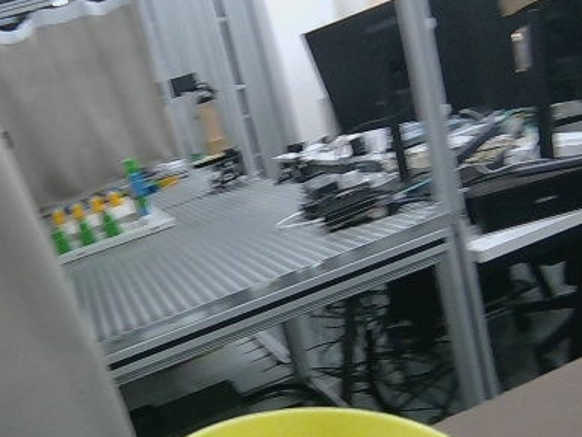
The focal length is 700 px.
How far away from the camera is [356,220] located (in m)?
1.285

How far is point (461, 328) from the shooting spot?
1.145 metres

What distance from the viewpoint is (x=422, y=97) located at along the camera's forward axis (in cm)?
108.3

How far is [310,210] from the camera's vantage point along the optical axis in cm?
138.1

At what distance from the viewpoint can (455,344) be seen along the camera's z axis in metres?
1.161

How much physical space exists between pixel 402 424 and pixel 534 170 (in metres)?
1.303

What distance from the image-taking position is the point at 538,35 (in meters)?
1.425

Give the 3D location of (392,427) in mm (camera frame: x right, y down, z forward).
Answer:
(21, 43, 142)

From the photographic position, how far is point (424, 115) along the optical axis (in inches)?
42.97

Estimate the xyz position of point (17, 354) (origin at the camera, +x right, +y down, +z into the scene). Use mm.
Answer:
(-278, 138, 699)

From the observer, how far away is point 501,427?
0.541 metres

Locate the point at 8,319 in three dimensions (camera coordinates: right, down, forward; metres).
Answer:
(-0.286, 0.102, 0.696)

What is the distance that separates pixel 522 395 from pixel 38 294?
0.465 meters

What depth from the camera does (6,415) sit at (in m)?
0.695
